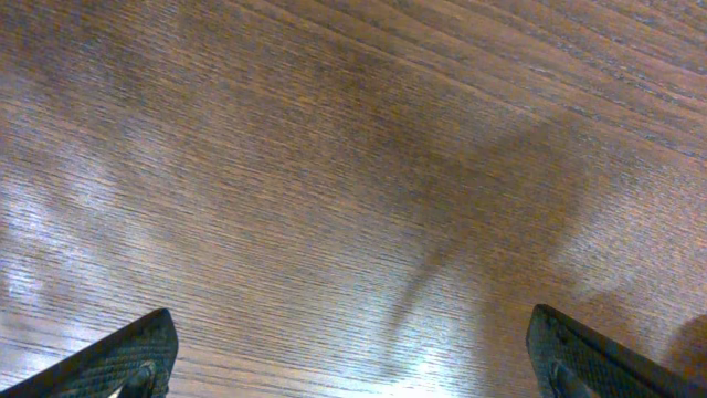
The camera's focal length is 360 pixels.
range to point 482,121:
0.13 m
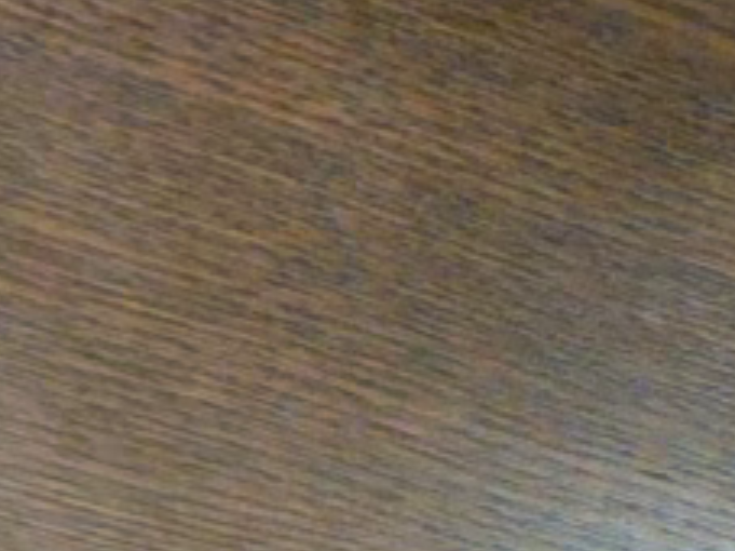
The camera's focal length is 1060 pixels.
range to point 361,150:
0.13 m
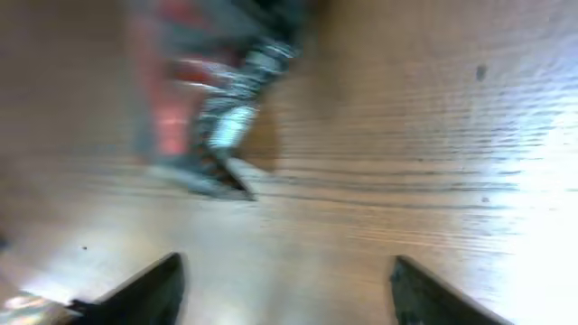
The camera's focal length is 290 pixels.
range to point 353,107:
0.12 m
